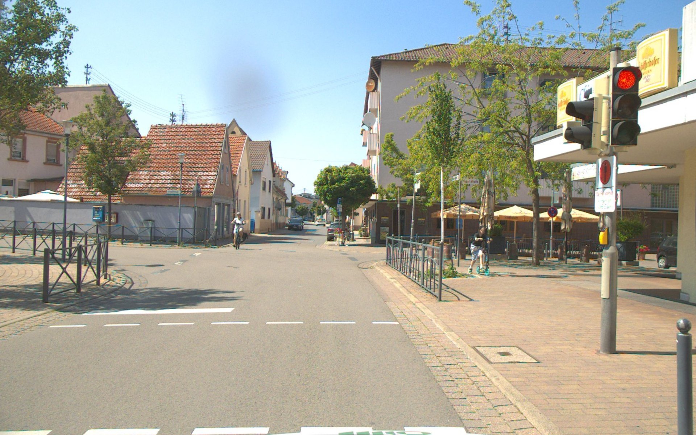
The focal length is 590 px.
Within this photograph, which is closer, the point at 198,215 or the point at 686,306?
the point at 686,306

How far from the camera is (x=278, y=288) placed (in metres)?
13.1

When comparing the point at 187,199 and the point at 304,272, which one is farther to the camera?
the point at 187,199

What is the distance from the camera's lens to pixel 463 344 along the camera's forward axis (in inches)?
274

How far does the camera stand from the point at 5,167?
1695 inches

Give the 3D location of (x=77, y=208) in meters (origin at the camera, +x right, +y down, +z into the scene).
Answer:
(-16.41, -0.33, 34.80)

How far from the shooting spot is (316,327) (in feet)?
26.1

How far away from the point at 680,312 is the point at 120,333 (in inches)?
326

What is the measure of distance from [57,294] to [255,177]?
154ft

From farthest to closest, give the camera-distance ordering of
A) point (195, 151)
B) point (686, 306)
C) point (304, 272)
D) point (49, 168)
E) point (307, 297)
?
point (49, 168)
point (195, 151)
point (304, 272)
point (307, 297)
point (686, 306)

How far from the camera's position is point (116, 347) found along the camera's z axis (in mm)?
6742

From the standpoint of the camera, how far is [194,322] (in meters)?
8.34

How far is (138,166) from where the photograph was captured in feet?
115

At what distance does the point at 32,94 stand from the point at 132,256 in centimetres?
1253

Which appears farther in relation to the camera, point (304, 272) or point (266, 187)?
point (266, 187)

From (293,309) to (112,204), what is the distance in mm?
27738

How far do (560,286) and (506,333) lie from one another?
575 centimetres

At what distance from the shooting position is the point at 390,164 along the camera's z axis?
34631mm

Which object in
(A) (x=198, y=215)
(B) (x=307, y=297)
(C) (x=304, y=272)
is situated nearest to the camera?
(B) (x=307, y=297)

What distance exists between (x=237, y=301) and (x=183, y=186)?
94.8ft

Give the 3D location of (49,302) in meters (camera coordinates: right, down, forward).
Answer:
(-5.35, 1.48, 10.30)

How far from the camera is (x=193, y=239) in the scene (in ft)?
109

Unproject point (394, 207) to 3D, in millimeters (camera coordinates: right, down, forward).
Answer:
(2828, -405, 40480)
